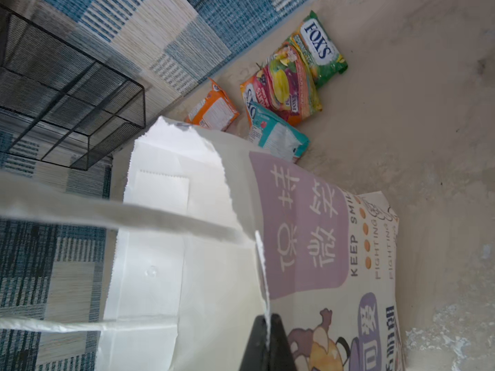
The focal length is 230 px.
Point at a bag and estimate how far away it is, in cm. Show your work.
Position in the image: (274, 135)
Endpoints: (252, 121), (304, 152)
Size in the image = sqrt((304 - 252)**2 + (152 - 121)**2) = 61 px
True size ~ 11.2 cm
Distance from the camera = focal length * true size / size in the image = 230 * 11.2 / 61 = 42.2 cm
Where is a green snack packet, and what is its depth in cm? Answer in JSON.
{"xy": [310, 40], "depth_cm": 41.0}
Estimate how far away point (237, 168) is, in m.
0.097
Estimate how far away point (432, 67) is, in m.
0.327
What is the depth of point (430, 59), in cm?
33.1
